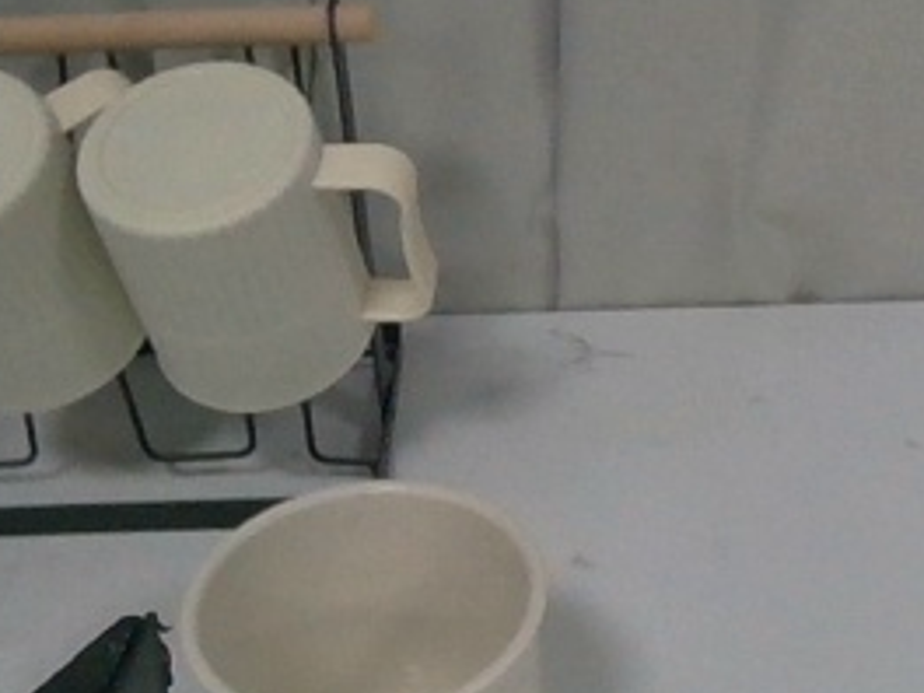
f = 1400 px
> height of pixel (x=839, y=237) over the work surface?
0.041 m
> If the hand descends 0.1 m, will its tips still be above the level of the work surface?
yes
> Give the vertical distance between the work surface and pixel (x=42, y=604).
0.000 m
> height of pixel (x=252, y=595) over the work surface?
0.072 m
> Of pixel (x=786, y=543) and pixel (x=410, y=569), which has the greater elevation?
pixel (x=410, y=569)
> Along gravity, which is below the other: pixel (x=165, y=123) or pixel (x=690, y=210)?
pixel (x=690, y=210)
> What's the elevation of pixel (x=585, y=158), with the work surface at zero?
0.088 m
